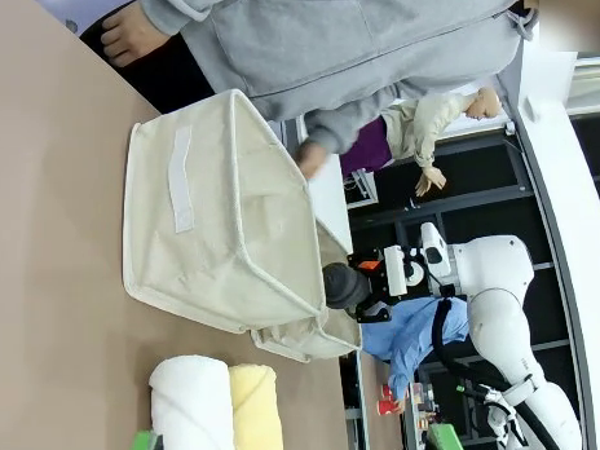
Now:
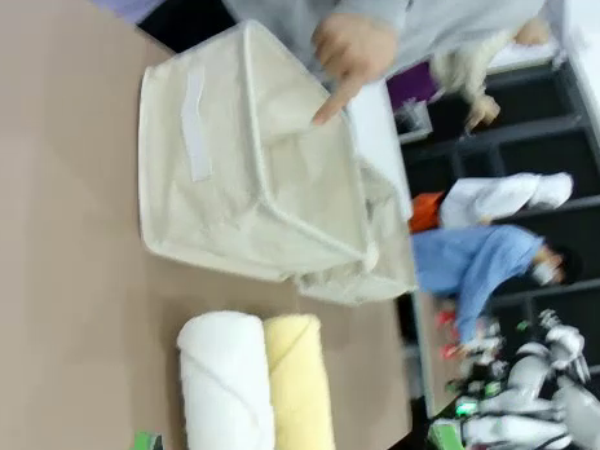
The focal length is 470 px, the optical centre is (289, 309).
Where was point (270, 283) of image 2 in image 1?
[231, 335]
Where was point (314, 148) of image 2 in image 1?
[277, 210]
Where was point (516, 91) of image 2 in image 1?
[464, 161]
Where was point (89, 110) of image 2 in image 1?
[84, 157]
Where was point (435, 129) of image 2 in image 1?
[380, 200]
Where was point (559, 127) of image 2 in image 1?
[503, 197]
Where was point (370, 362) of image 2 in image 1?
[317, 417]
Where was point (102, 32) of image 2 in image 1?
[99, 84]
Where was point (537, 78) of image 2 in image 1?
[485, 148]
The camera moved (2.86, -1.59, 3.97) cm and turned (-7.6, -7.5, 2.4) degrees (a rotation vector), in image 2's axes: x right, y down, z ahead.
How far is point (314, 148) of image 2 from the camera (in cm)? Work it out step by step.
Same point in image 1: (277, 210)
Lens distortion: too large to triangulate
Depth ≈ 65.1 cm
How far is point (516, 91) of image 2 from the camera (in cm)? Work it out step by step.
Same point in image 1: (464, 161)
Lens distortion: too large to triangulate
Depth ≈ 370.5 cm
